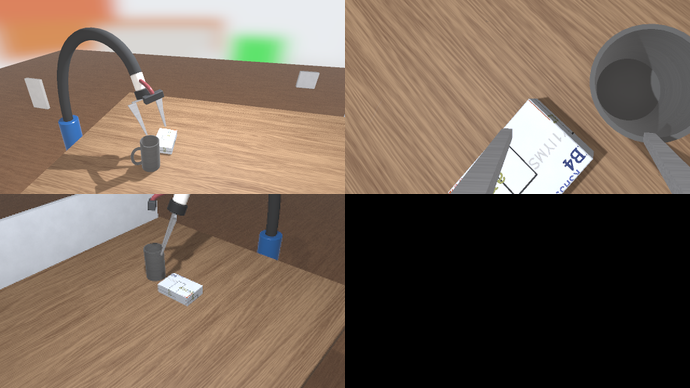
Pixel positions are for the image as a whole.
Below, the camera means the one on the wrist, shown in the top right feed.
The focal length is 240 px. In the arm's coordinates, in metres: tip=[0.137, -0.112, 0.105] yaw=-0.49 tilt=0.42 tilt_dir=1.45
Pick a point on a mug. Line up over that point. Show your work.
Mug: pixel (656, 83)
Where the gripper would land: (587, 117)
Gap right in the picture ≈ 0.066 m
Gap up in the picture ≈ 0.035 m
Picture right, in the arm's axes = (cos(yaw), sin(yaw)) = (cos(-0.49), sin(-0.49)) = (0.882, -0.471)
Picture up, in the arm's axes = (-sin(yaw), cos(yaw)) = (0.471, 0.882)
Move = gap right * picture right + gap up * picture up = 0.066 * (0.882, -0.471) + 0.035 * (0.471, 0.882) = (0.075, 0.000) m
New position = tip + move = (0.137, -0.112) + (0.075, 0.000) = (0.212, -0.112) m
Length of the move = sqrt(0.075^2 + 0.000^2) = 0.075 m
Lined up already (within 0.02 m)? 0.075 >= 0.02, so no
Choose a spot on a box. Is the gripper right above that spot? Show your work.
Box: pixel (531, 174)
Where the gripper would land: (587, 117)
Gap right in the picture ≈ -0.049 m
Gap up in the picture ≈ -0.051 m
Picture right, in the arm's axes = (cos(yaw), sin(yaw)) = (cos(-0.49), sin(-0.49)) = (0.882, -0.471)
Picture up, in the arm's axes = (-sin(yaw), cos(yaw)) = (0.471, 0.882)
Move = gap right * picture right + gap up * picture up = -0.049 * (0.882, -0.471) + (-0.051) * (0.471, 0.882) = (-0.067, -0.022) m
New position = tip + move = (0.137, -0.112) + (-0.067, -0.022) = (0.070, -0.134) m
Length of the move = sqrt((-0.067)^2 + (-0.022)^2) = 0.071 m
Lined up (within 0.02 m)? 0.071 >= 0.02, so no
